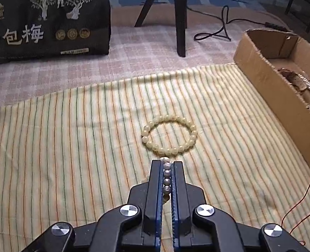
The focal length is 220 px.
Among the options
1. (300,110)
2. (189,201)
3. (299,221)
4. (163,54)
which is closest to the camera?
(189,201)

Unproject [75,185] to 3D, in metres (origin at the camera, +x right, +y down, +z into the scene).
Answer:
(-0.081, 0.061, 0.207)

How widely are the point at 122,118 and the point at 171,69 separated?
0.125m

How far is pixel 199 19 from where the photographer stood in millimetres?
468

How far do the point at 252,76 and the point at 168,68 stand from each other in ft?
0.446

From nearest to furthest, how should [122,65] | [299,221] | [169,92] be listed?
[299,221] → [169,92] → [122,65]

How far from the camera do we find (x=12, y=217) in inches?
6.78

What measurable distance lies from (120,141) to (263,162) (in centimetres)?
17.2

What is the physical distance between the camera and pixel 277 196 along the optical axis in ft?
0.706

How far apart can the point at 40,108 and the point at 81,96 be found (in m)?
0.059

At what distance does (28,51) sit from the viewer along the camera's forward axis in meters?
0.303

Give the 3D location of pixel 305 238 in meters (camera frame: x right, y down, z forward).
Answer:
(0.168, 0.133, 0.182)

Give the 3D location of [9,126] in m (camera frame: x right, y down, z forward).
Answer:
(-0.184, 0.004, 0.235)

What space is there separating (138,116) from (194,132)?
0.070m

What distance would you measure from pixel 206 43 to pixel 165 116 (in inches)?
8.46

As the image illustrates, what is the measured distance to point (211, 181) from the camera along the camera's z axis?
0.735 ft

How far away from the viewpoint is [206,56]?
1.217 ft

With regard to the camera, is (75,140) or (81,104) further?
(81,104)

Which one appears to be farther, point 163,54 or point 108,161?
point 163,54

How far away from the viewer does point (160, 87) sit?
30.2 cm

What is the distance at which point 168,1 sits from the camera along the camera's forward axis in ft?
1.824

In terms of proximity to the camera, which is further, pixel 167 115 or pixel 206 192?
pixel 167 115

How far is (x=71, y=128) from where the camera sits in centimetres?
24.6
